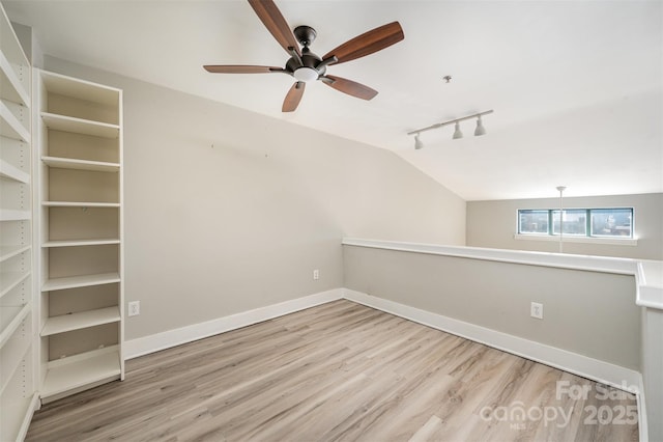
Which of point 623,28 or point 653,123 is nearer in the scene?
point 623,28

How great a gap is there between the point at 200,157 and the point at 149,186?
1.70 ft

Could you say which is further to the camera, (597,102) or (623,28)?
(597,102)

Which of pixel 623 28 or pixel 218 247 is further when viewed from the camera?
pixel 218 247

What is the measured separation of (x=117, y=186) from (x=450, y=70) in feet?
9.25

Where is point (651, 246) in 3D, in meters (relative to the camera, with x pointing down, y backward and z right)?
(0.39, -4.25, 4.97)

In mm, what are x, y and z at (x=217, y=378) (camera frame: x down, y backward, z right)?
(1167, -2033, -851)

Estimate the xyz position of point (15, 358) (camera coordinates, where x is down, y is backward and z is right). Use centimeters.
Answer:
(74, -147, -170)

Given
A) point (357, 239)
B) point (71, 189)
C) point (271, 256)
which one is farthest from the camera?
point (357, 239)

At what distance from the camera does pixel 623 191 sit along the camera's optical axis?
14.3ft

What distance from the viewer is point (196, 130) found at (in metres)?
2.63

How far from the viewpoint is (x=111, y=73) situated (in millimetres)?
2230

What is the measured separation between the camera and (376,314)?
3.26 meters

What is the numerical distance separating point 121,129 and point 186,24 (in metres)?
0.84

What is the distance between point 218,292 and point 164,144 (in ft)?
4.85

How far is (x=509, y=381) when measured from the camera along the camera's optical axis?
1.96 metres

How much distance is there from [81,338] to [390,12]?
3.13m

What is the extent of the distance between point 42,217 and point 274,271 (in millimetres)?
1949

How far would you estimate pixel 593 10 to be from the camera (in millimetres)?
1521

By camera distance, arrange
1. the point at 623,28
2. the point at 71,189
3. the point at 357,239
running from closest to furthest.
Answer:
the point at 623,28
the point at 71,189
the point at 357,239

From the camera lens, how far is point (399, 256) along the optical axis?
10.7 ft

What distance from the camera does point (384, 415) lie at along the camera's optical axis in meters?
1.65

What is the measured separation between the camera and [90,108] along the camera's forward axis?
2119 millimetres
